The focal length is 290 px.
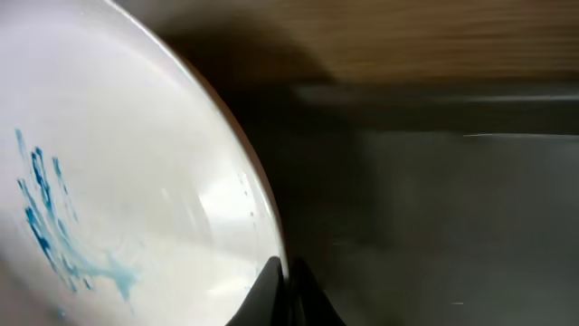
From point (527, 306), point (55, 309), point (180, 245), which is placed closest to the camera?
point (527, 306)

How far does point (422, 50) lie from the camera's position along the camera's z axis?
0.092m

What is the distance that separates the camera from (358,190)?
4.16 inches

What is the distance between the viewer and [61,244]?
0.473ft

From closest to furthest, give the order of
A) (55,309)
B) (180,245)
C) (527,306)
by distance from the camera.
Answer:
(527,306) < (180,245) < (55,309)

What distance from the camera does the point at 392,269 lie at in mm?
108

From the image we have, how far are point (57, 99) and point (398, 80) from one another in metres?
0.132

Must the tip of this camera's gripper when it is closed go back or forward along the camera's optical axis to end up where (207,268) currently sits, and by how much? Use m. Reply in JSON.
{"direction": "forward", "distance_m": 0.026}

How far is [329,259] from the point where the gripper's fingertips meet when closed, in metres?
0.025

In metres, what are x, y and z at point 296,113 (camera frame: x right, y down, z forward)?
(0.003, -0.017, 0.107)

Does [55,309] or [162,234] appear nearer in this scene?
[162,234]

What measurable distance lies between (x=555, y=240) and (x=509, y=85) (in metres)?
0.051

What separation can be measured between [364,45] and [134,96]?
85 millimetres

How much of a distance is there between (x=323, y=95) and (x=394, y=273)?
2.76 inches

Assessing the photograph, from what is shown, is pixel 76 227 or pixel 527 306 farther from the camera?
pixel 76 227

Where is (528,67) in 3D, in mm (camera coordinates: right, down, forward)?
(71, -28, 85)

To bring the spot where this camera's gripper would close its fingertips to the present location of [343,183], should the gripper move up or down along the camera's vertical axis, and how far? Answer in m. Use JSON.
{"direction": "up", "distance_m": 0.027}

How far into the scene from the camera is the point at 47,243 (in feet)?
0.477

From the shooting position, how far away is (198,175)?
0.113 m

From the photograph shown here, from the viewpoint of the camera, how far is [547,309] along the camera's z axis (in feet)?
0.311

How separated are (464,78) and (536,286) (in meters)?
0.072

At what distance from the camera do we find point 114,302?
5.65 inches

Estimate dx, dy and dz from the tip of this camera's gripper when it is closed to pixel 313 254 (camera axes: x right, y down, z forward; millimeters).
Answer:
(11, 1, 20)

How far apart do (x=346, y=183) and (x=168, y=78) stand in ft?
0.242

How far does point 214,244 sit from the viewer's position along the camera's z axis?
117 millimetres

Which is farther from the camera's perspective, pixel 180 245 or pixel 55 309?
pixel 55 309

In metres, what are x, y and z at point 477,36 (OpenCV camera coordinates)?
(0.057, -0.038, 0.088)
